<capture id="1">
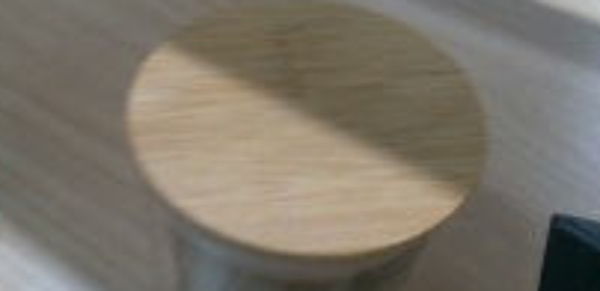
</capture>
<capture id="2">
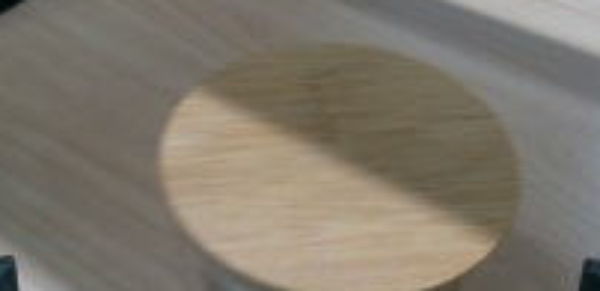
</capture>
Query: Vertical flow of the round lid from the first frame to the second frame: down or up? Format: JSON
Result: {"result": "down"}
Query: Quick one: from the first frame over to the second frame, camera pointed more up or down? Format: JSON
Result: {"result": "up"}
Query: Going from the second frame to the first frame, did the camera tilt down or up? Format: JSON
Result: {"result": "down"}
